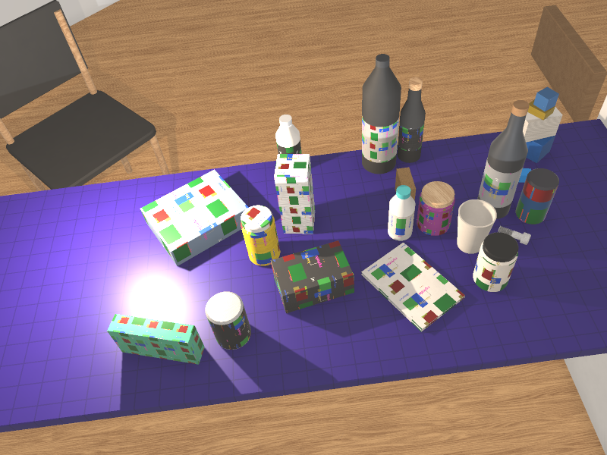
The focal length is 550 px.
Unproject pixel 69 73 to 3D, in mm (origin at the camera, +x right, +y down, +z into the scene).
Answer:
(-912, -599, 2158)

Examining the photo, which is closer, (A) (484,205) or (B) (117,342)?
(B) (117,342)

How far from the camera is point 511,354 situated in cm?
107.4

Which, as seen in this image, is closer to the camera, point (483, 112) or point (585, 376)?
point (585, 376)

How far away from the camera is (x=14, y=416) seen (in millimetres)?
1073

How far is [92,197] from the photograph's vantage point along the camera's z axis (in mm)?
1436

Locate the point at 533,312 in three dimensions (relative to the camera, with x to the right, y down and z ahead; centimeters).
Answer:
(46.9, 17.2, 112.8)

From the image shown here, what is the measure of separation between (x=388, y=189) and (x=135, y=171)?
1.626 m

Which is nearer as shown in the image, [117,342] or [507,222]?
[117,342]

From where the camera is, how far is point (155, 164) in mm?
2649

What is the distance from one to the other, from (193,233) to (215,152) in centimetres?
147.3

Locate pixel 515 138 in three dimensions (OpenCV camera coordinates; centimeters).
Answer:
(42.9, -18.0, 112.2)

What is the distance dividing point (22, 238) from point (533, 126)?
127.1 cm

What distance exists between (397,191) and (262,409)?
1.015 metres

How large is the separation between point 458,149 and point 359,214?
34.2cm

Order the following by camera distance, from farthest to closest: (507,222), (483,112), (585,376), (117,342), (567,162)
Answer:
(483,112) → (585,376) → (567,162) → (507,222) → (117,342)

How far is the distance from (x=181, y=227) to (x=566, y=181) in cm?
92.6

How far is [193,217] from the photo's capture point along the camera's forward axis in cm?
128.9

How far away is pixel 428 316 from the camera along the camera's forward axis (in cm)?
112.9

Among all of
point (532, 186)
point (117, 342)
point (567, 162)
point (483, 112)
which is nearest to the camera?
point (117, 342)

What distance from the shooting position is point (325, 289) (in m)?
1.147

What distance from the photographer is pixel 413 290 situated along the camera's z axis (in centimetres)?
117.1

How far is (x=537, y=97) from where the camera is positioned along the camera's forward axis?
129.7cm
